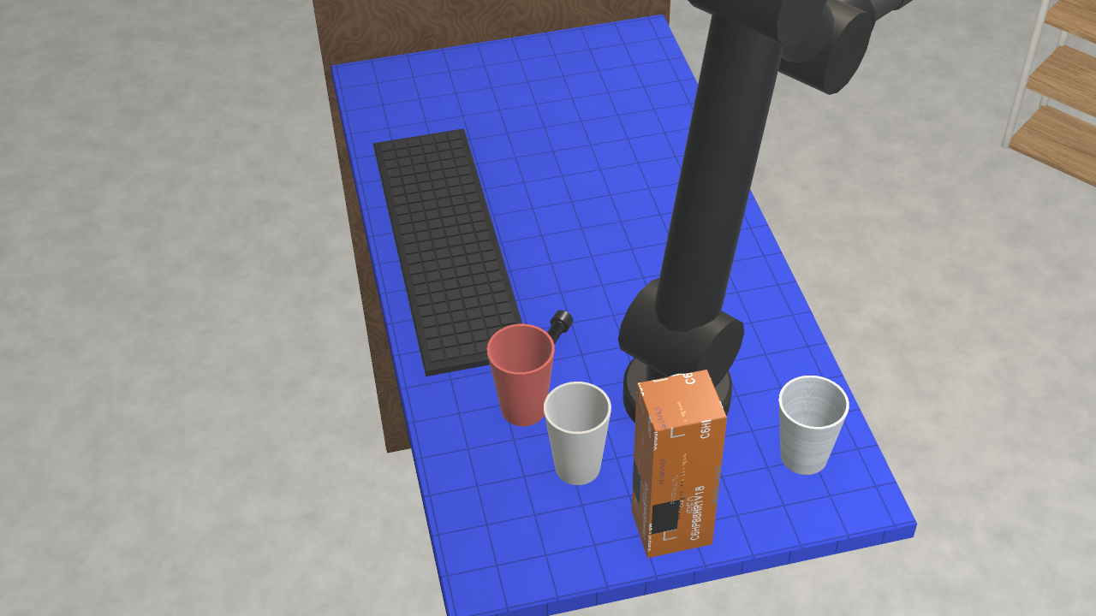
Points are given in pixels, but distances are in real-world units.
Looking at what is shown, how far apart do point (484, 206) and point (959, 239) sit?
1662 mm

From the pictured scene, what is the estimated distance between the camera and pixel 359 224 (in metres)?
2.383

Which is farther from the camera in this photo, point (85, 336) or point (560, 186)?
point (85, 336)

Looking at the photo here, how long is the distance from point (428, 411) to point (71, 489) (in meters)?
1.377

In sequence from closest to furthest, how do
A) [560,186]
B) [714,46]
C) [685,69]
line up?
1. [714,46]
2. [560,186]
3. [685,69]

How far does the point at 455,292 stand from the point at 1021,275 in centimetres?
177.8

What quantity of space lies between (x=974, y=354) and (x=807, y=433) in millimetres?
1568

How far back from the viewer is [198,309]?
3.111 m

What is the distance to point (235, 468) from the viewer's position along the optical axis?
9.226 feet

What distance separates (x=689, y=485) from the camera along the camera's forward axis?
1.454 meters

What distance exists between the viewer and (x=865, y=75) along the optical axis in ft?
11.919

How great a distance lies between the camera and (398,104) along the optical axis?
2075mm

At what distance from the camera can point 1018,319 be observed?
119.95 inches

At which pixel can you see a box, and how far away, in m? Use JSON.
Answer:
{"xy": [676, 462], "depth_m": 1.419}

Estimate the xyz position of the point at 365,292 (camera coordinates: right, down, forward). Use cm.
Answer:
(-32.0, -2.8, 249.9)

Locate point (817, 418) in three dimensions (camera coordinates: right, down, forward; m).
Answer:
(0.304, 0.125, 1.613)

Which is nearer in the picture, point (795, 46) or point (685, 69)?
point (795, 46)

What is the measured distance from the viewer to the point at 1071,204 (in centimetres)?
329.1
